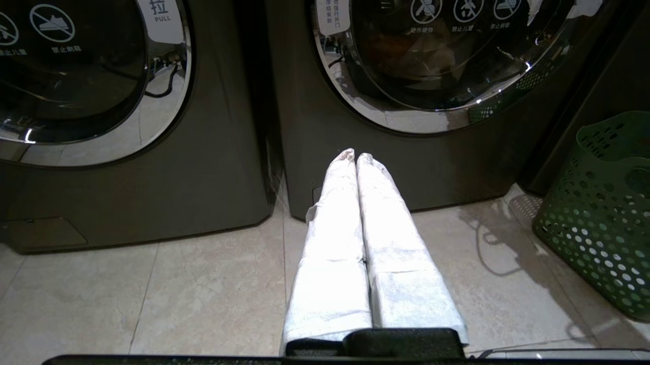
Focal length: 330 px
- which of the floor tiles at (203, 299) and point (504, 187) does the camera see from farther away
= point (504, 187)
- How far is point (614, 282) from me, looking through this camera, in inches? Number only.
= 28.8
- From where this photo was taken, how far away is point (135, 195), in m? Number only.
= 0.766
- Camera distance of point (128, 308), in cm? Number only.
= 78.6
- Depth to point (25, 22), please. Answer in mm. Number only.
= 508
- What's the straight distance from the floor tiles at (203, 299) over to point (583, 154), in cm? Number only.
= 90.1
